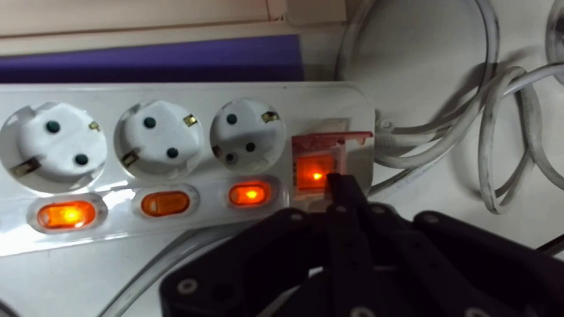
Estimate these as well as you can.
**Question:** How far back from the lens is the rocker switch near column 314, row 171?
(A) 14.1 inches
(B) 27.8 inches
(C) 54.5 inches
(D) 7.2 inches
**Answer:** (D)

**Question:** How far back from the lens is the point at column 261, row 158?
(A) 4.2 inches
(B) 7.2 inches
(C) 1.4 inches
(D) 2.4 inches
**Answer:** (B)

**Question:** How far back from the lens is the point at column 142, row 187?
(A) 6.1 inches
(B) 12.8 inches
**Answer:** (A)

